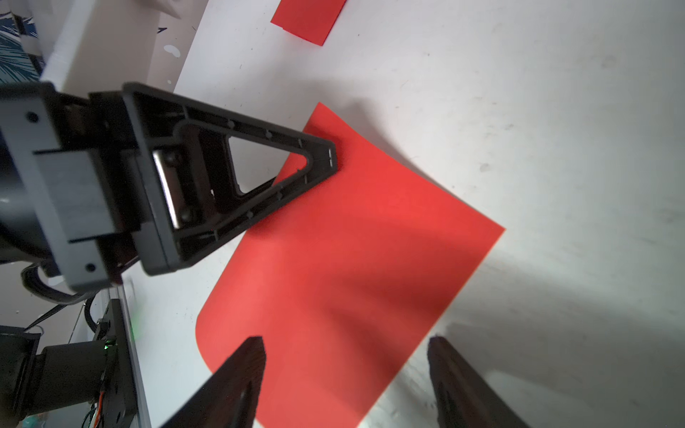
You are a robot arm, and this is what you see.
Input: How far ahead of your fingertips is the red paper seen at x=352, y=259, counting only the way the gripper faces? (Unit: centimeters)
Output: around 4.0 centimeters
